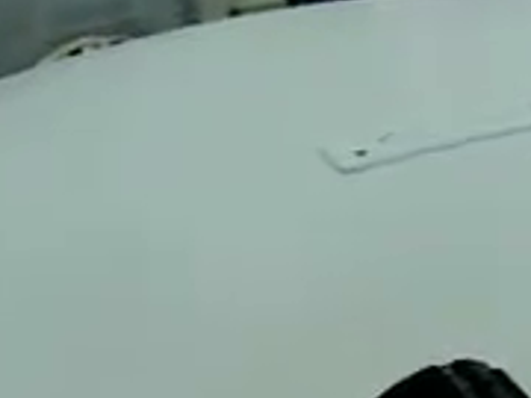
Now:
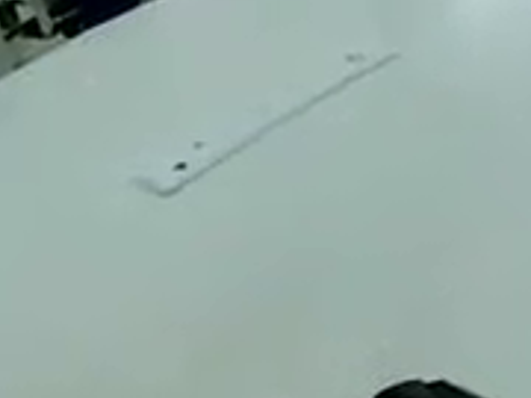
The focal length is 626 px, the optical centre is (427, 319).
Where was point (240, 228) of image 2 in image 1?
[396, 218]
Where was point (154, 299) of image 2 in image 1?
[306, 249]
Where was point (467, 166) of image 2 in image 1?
out of view
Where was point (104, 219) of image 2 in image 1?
[284, 172]
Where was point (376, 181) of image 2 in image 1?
[520, 218]
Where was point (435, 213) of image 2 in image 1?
out of view
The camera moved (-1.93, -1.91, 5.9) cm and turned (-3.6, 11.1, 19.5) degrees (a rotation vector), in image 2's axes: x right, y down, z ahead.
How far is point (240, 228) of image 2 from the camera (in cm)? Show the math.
Match in image 1: (396, 218)
Lens distortion: too large to triangulate
Depth by eye ≈ 40.0 cm
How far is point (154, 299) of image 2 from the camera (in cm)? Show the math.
Match in image 1: (306, 249)
Lens distortion: too large to triangulate
Depth by eye ≈ 35.7 cm
